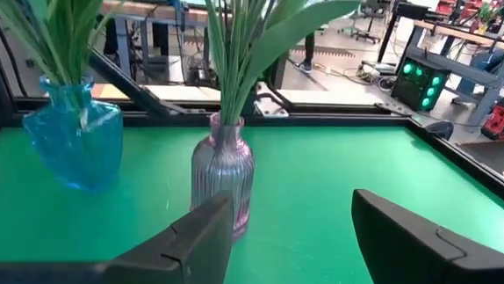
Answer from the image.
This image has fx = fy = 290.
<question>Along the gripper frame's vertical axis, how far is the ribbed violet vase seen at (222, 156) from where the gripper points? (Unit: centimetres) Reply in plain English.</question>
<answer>In the tool frame, the vertical correction needed to align with the ribbed violet vase seen at (222, 156) is 2.8 cm down.</answer>
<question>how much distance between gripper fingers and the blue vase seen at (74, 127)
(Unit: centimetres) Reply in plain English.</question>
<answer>The straight-line distance between the gripper tips and the blue vase seen at (74, 127) is 26.4 cm.</answer>
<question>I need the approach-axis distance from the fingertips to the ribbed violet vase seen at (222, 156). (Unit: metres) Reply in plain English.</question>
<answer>The along-axis distance from the fingertips to the ribbed violet vase seen at (222, 156) works out to 0.127 m.</answer>
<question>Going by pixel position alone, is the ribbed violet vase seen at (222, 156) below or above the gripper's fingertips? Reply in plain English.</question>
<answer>In the camera image, the ribbed violet vase seen at (222, 156) is above the gripper's fingertips.</answer>
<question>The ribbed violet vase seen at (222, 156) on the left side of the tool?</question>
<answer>Yes</answer>
